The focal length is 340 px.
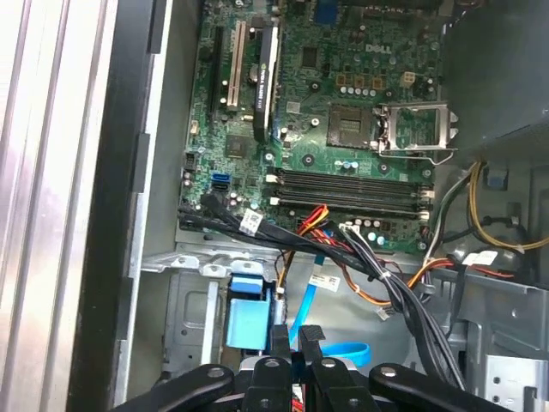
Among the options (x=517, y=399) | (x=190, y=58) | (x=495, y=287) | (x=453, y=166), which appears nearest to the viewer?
(x=517, y=399)

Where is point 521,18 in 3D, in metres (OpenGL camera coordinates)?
(0.180, 0.138, -0.244)

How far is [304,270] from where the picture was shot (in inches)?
13.38

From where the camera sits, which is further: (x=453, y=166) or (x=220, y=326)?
(x=453, y=166)

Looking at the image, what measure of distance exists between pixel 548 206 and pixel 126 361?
1.263ft

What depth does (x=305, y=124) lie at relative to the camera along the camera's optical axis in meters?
0.337

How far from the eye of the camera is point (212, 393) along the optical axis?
3.88 inches

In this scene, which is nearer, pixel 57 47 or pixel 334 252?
pixel 334 252

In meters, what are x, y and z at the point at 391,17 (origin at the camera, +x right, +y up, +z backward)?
(0.120, 0.193, -0.339)

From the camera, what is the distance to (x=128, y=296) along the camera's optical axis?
17.6cm

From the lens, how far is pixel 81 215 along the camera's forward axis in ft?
1.142

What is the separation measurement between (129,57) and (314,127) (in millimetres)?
198

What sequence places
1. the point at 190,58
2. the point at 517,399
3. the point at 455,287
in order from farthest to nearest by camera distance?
the point at 190,58
the point at 455,287
the point at 517,399

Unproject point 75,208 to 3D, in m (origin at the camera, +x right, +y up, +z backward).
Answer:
(-0.203, 0.002, -0.348)

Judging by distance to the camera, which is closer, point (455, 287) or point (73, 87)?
point (455, 287)

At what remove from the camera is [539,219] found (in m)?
0.333

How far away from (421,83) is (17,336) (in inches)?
18.89

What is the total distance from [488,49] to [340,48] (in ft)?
0.429

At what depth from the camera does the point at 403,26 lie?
34.4 centimetres

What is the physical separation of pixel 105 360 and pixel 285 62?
0.297 meters

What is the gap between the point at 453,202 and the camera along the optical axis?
1.114 ft

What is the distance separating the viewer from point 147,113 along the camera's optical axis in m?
0.181

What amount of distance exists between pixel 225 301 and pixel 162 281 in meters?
0.139
